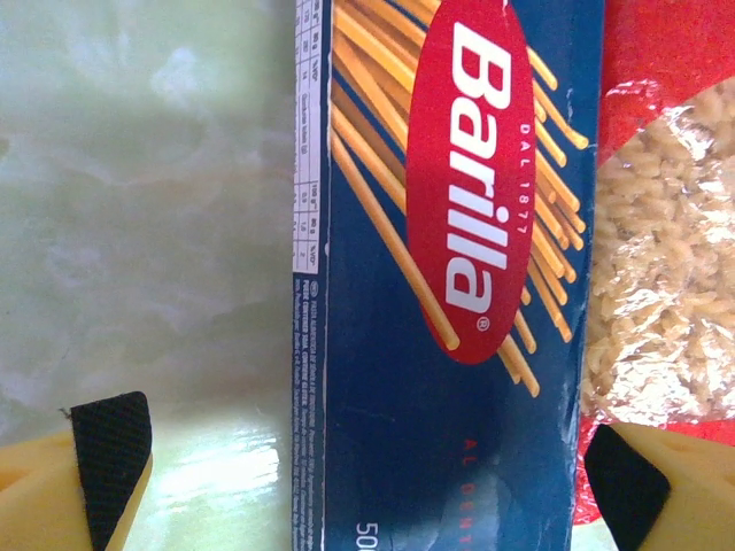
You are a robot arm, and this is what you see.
(1) What's the 3D distance the surface at (488, 264) to the surface at (507, 280)? Answer in centimeters. Digits only.
Solution: 0.6
(2) What distance is there between the surface at (456, 413) and the surface at (265, 510)? Answer in centimeters. Digits only.
Solution: 6.7
(3) distance from camera to the surface at (265, 510)? Answer in centimeters. Digits only.
Solution: 12.8
